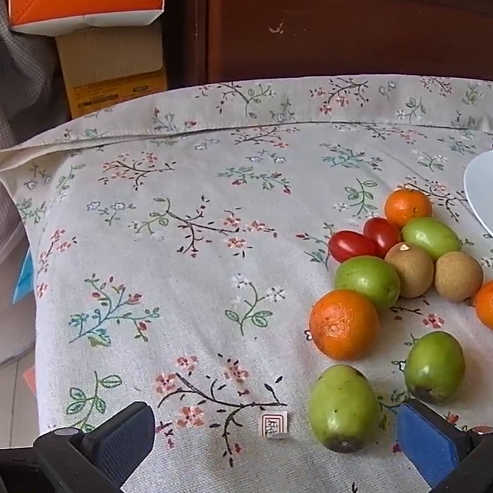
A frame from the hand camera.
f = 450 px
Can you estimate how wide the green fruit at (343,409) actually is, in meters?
0.028 meters
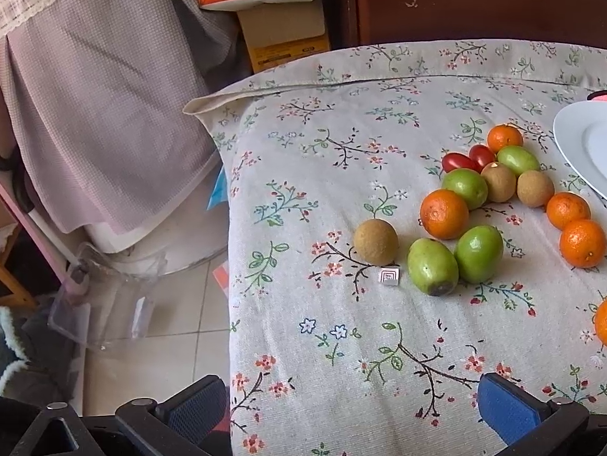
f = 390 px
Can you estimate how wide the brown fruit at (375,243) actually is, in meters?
0.027 meters
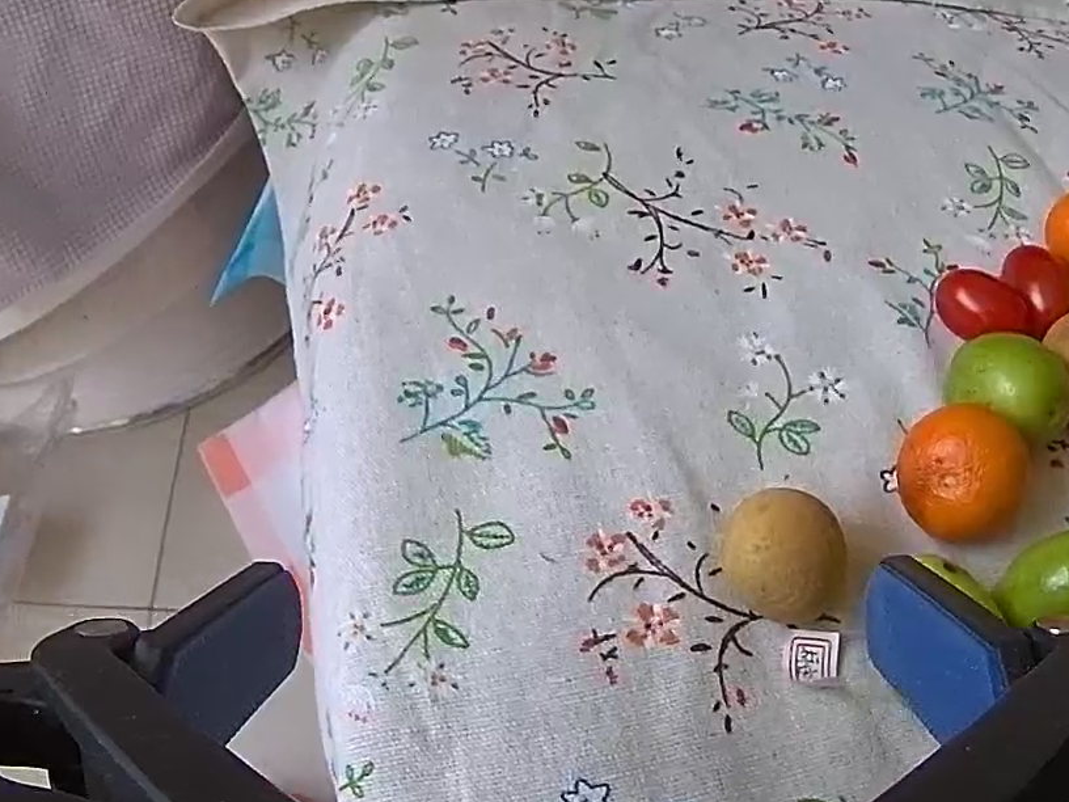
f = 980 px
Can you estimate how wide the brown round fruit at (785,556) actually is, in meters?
0.027 meters
